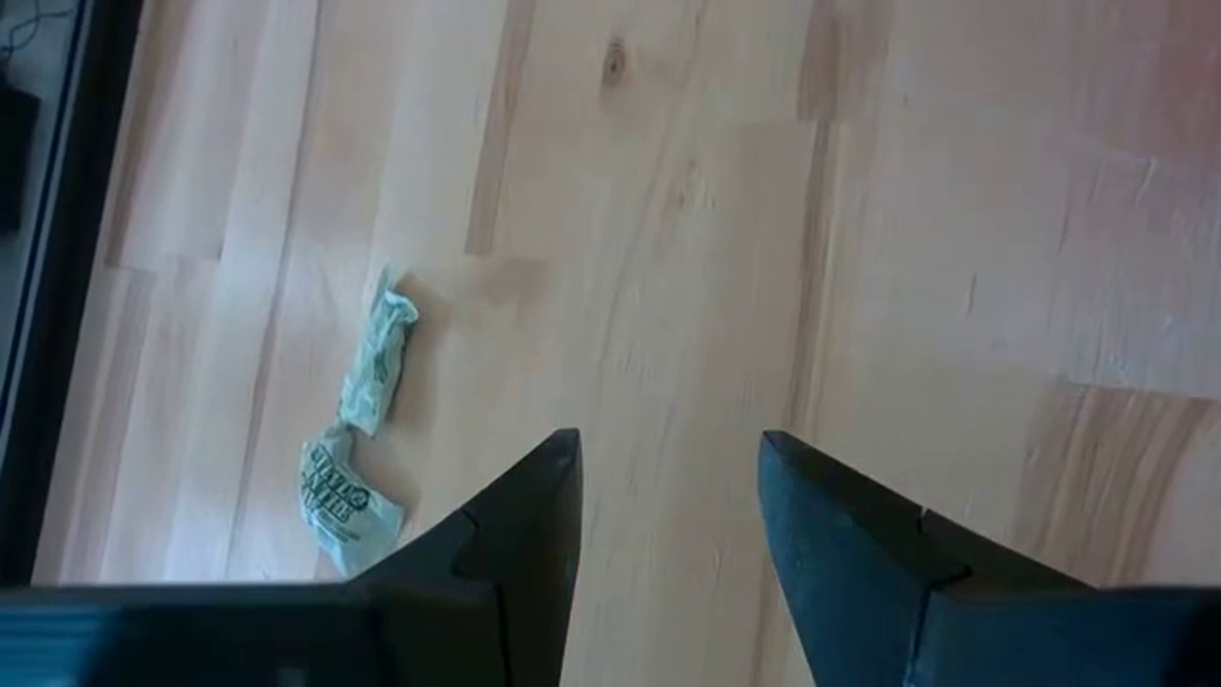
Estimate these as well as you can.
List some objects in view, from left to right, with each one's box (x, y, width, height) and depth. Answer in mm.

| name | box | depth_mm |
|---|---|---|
| green candy wrapper | [300, 424, 103, 152] | 218 |
| green candy wrapper | [338, 269, 82, 168] | 220 |

